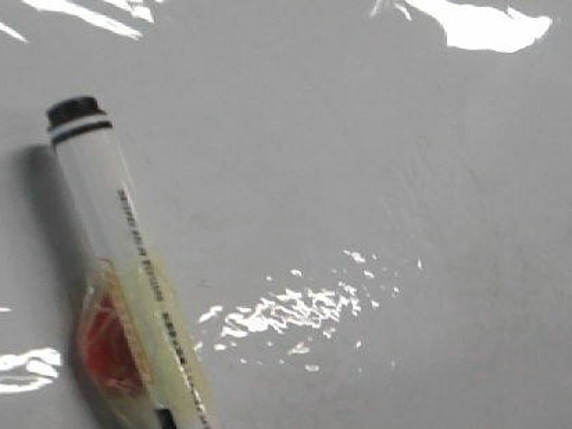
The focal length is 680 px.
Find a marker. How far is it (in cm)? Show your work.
Pixel: (135, 346)
Endpoints: (92, 373), (189, 336)
Size in pixels = √((189 − 92)² + (373 − 336)²) = 104 px
True size ≈ 2.9 cm
Depth = focal length × true size ÷ size in pixels = 680 × 2.9 ÷ 104 = 19.0 cm
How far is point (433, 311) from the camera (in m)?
0.280
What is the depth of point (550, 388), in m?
0.326
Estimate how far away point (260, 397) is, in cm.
22.7
